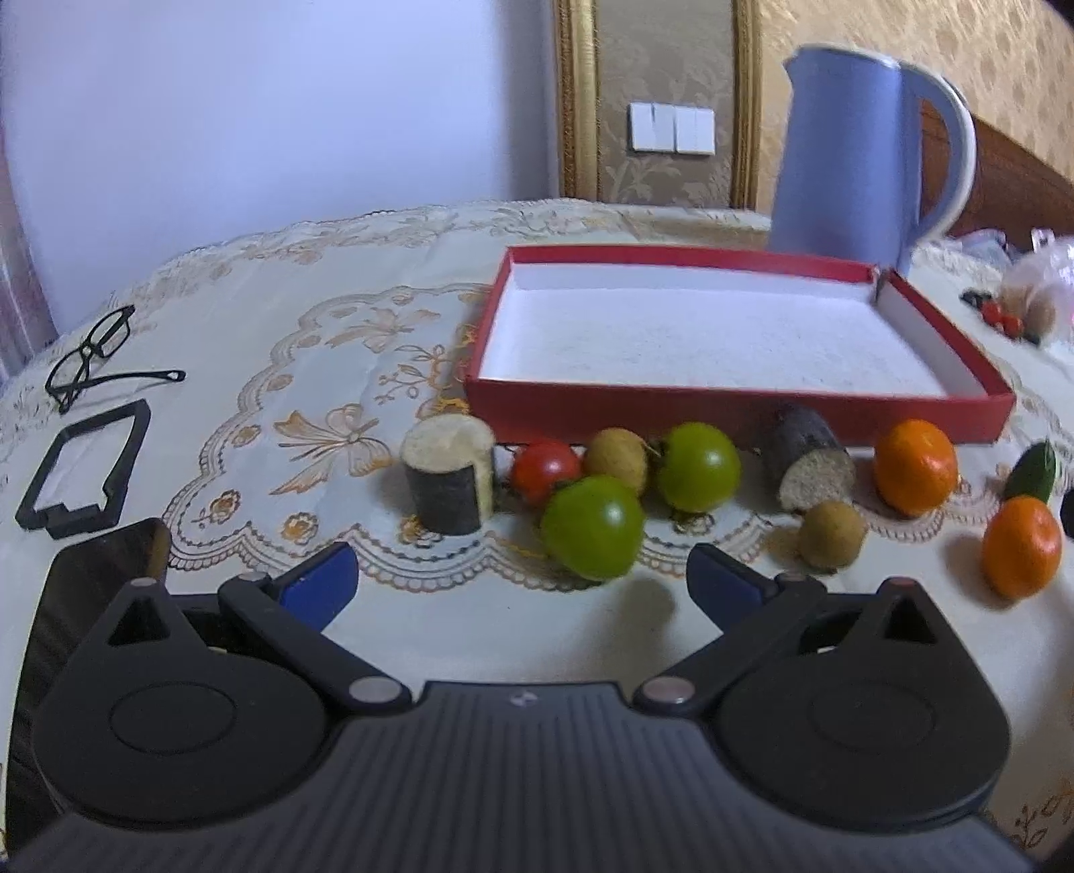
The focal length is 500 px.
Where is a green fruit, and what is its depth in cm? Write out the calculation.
Location: (595, 520)
Edges: (551, 498), (638, 552)
Span in the image = √((638 - 551)² + (552 - 498)²) = 102 px
Real span ≈ 3.4 cm
Distance = focal length · real span / span in the image = 500 · 3.4 / 102 = 16.7 cm
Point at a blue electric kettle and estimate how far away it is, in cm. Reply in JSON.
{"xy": [848, 189], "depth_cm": 32.8}
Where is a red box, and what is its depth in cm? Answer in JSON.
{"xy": [646, 340], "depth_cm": 29.7}
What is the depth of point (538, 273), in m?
0.361
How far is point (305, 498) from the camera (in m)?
0.202
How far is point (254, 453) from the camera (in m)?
0.228
